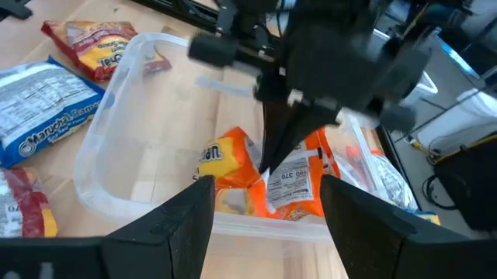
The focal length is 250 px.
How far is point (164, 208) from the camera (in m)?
0.07
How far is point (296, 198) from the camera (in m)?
0.26
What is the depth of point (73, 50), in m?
0.35
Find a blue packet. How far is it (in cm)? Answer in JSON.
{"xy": [50, 99], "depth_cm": 27.5}
